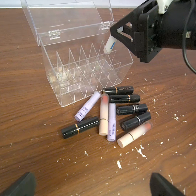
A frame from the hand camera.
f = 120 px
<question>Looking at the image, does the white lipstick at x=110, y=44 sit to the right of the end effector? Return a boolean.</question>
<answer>True</answer>
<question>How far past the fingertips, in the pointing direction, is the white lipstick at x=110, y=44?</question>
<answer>Roughly 24.8 centimeters.</answer>
